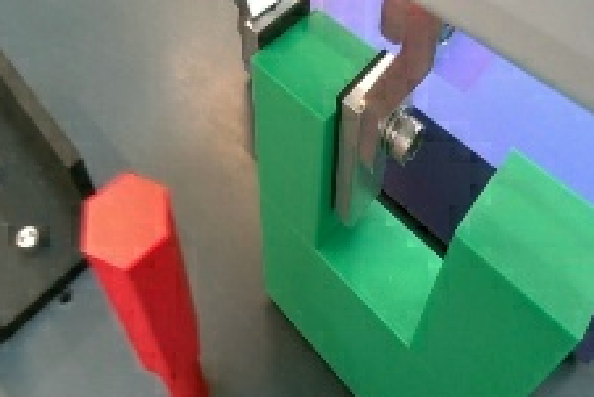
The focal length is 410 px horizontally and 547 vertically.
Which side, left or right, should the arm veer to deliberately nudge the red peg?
left
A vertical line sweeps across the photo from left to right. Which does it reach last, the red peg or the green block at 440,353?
the green block
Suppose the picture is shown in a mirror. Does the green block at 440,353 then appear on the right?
no
